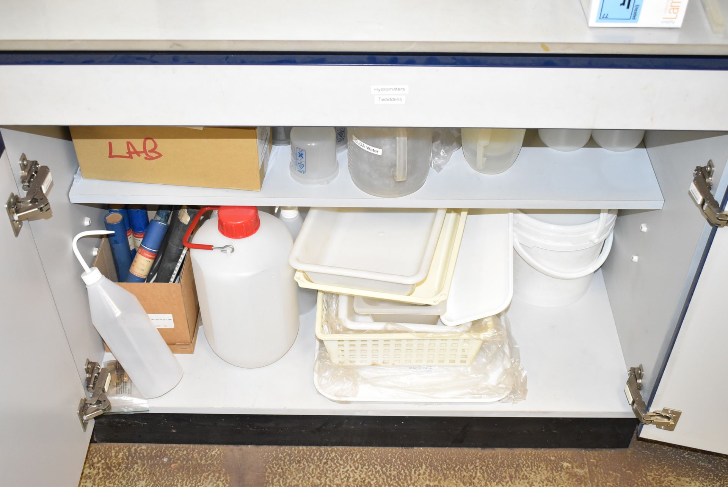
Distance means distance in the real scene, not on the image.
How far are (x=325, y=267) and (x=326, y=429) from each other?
0.40 m

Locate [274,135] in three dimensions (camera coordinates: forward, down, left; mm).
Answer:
(1293, -215, 179)

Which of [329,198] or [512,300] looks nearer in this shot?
[329,198]

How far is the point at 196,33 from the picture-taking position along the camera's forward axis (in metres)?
0.88

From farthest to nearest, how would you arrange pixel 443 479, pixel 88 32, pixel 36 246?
pixel 443 479, pixel 36 246, pixel 88 32

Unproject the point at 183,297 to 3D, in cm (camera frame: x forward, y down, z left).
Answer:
(130, 11, 36)

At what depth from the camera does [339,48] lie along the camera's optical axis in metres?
0.88

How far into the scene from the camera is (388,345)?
1326mm

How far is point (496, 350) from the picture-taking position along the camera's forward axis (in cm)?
139

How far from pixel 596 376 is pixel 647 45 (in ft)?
2.44

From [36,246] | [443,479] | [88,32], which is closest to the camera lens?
[88,32]

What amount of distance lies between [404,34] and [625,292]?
83cm

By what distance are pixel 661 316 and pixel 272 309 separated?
742 mm

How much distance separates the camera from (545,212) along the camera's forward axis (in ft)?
4.66

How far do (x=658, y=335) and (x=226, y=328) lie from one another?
0.83 metres

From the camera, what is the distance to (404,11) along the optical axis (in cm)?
94

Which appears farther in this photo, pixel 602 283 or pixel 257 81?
pixel 602 283

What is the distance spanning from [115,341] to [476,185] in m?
0.75

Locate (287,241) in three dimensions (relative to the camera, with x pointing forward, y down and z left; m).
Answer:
(1.27, 0.00, 0.15)

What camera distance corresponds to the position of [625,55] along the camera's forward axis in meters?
0.91

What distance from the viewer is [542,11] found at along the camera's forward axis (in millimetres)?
938

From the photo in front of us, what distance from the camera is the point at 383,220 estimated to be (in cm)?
137
